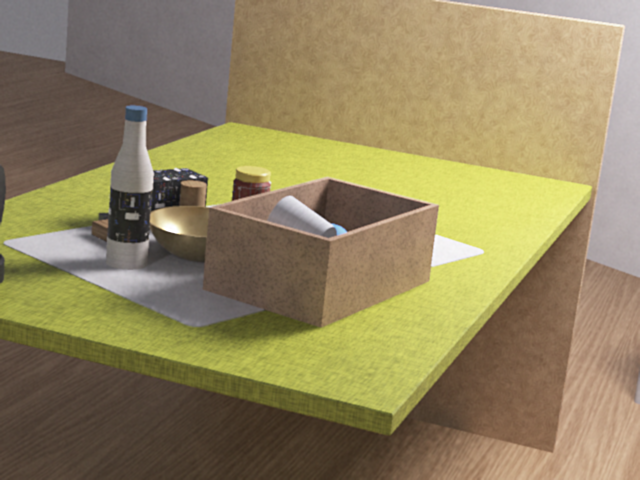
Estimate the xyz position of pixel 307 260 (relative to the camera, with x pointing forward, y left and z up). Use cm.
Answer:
(174.2, 1.6, -2.7)

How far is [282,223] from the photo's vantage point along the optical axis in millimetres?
1813

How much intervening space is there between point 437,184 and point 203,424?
0.749 metres

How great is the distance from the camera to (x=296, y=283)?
69.24 inches

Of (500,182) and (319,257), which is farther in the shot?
(500,182)

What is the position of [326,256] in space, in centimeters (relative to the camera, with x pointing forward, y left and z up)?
(172.4, -0.8, -2.2)

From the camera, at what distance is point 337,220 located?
80.95 inches

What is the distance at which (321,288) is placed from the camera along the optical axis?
68.41 inches

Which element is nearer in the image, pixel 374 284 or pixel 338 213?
pixel 374 284

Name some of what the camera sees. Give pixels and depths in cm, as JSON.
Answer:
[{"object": "bottle", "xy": [130, 197], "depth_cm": 187.0}]

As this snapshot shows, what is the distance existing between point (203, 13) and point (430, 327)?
14.266ft

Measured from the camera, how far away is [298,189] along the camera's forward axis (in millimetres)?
1984

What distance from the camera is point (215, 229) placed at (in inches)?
71.57

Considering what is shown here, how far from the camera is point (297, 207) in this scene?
1823mm

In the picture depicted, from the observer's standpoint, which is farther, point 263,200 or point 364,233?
point 263,200

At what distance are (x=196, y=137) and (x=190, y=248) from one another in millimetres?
924

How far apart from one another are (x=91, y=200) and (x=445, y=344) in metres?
0.778

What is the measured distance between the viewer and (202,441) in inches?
109.85
